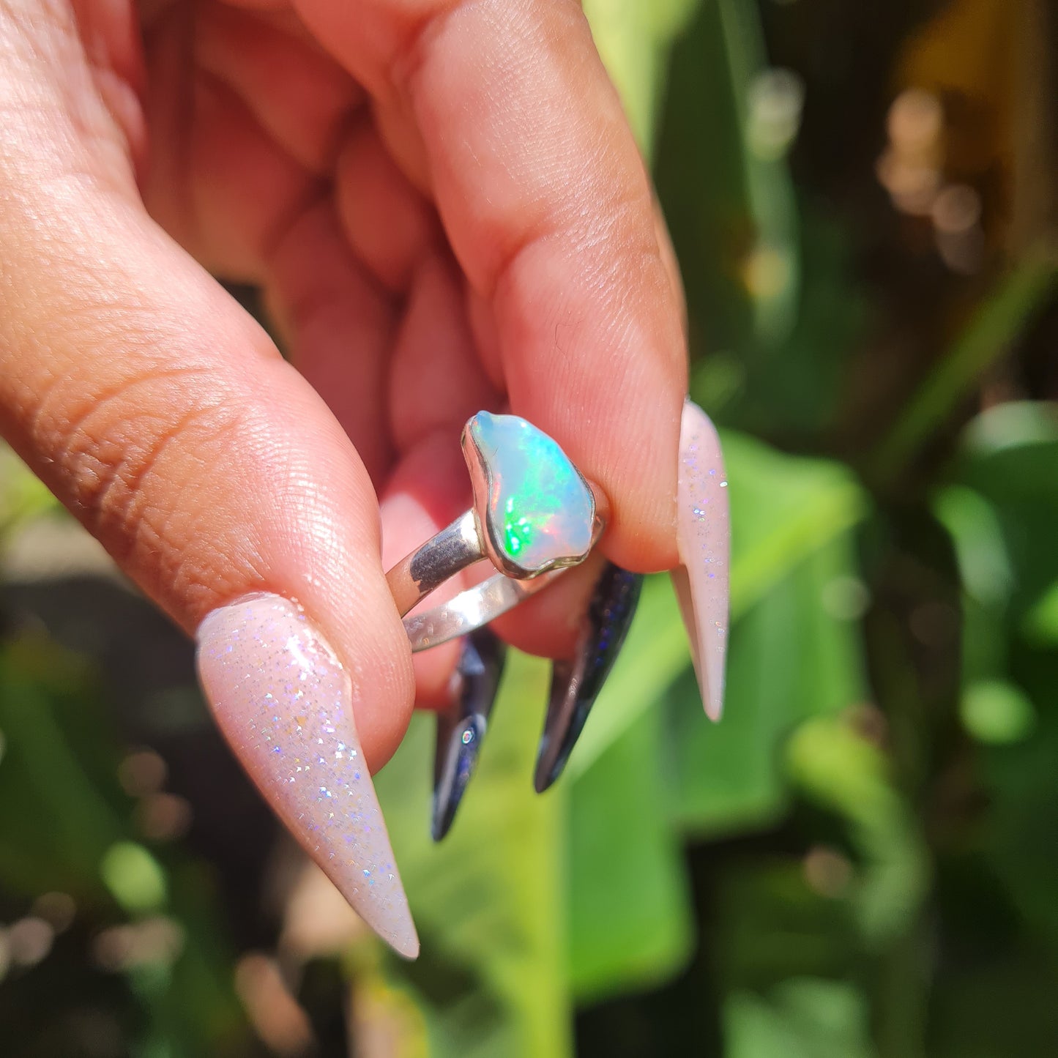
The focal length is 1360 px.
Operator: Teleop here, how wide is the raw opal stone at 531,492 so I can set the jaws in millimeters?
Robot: 7
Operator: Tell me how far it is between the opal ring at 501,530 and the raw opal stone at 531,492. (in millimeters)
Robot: 4
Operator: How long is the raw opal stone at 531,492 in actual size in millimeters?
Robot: 12
